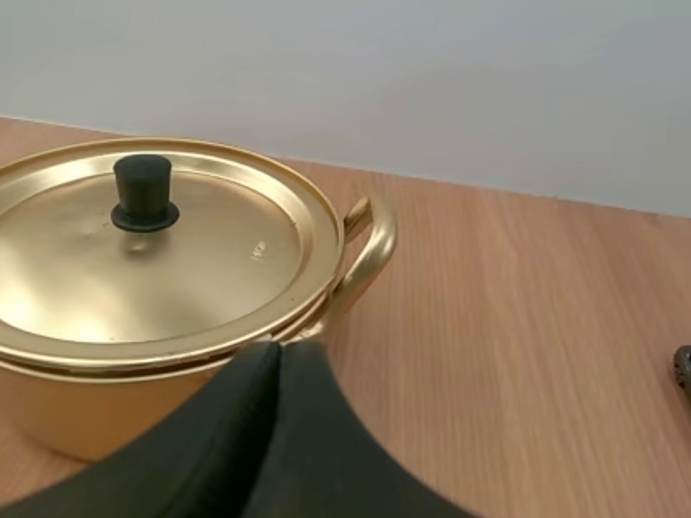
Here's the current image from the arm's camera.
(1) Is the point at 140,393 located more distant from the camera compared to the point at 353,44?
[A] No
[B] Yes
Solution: A
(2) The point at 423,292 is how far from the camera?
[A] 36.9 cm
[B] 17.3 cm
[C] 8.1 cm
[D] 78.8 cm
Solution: A
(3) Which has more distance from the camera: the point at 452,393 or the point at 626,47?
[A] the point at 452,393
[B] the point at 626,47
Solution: B
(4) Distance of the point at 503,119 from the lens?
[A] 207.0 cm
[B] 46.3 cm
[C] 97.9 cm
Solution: B
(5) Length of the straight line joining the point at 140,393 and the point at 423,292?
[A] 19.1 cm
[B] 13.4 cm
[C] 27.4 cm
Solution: A
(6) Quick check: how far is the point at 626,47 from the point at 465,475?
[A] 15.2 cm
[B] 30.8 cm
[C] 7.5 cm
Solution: B
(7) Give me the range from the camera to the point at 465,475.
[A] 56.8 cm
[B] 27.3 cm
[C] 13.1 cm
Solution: B
